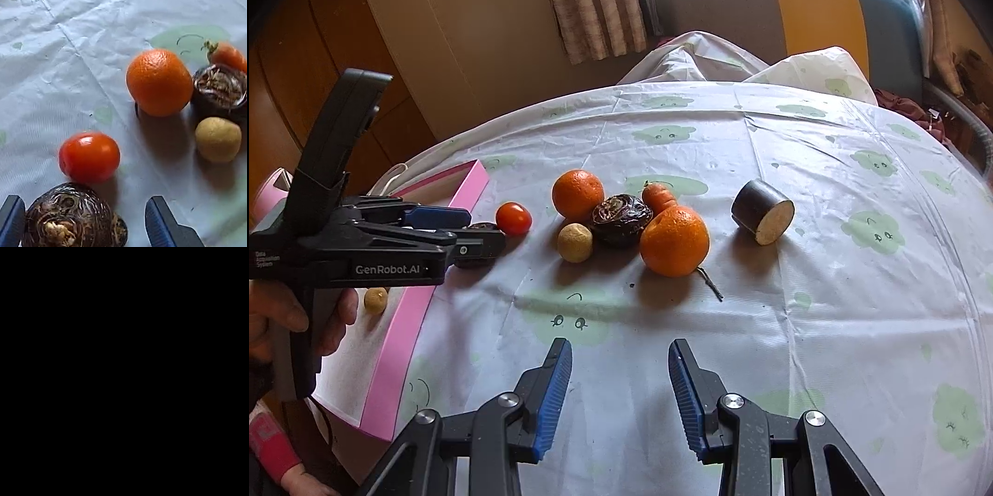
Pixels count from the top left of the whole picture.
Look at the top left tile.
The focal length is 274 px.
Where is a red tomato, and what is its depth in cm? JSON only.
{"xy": [90, 156], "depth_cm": 12.7}
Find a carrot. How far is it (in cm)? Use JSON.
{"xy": [232, 58], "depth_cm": 15.8}
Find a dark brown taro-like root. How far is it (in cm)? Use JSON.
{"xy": [72, 237], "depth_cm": 10.7}
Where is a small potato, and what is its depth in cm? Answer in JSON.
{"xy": [218, 138], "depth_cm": 12.9}
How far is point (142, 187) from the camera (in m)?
0.141
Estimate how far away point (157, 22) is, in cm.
19.6
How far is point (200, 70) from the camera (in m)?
0.154
